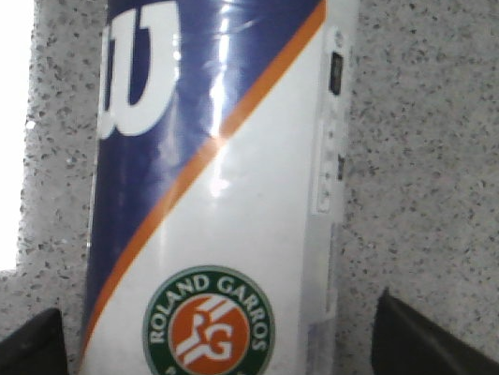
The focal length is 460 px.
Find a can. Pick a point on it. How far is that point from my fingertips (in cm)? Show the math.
Where the fingertips would meet: pixel (223, 337), depth ≈ 11.7 cm
Can: pixel (207, 350), depth ≈ 10.0 cm
Forward = object depth - fingertip depth = 10.0 - 11.7 = -1.7 cm
Right of the fingertips ≈ -0.4 cm
Down from the fingertips ≈ -0.2 cm
Total distance = √(forward² + right² + down²) = √((-1.7)² + (-0.4)² + (-0.2)²) = 1.8 cm
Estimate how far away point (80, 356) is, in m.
0.111
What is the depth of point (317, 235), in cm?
11.0
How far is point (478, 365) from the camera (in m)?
0.081
